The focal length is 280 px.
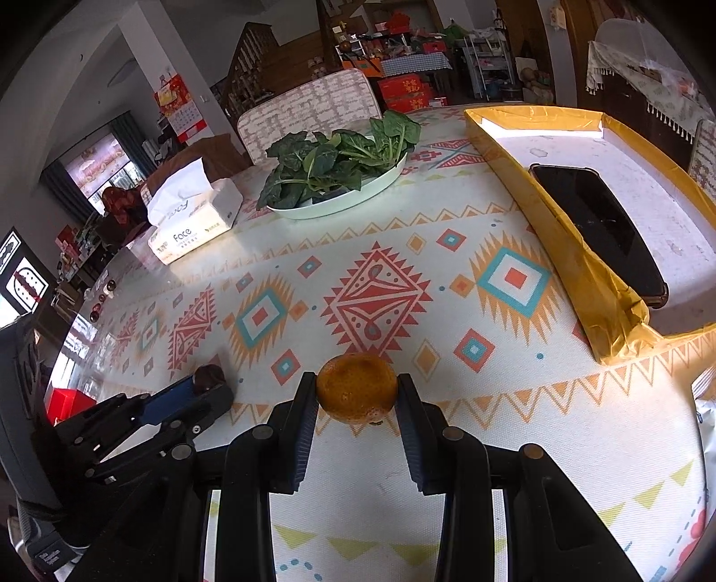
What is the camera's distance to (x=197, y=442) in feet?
0.509

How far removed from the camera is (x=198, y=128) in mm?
1822

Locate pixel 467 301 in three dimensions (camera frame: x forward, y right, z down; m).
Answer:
(0.153, 0.067, -0.004)

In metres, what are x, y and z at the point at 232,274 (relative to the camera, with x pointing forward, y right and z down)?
(0.263, -0.125, -0.036)

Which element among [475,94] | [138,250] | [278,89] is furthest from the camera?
[278,89]

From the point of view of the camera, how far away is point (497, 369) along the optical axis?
12.3cm

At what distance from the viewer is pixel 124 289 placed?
1.384 feet

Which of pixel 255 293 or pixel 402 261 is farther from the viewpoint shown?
pixel 255 293

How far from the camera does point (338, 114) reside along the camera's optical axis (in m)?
0.633

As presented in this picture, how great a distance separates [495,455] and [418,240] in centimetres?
16.3

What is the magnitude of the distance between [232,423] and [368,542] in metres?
0.112

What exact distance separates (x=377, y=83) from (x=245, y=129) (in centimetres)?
146.0

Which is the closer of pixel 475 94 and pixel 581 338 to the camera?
pixel 581 338

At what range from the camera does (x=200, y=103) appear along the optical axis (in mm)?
1685

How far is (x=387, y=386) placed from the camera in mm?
102

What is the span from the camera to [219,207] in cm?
31.4

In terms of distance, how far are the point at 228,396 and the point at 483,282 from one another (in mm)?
177
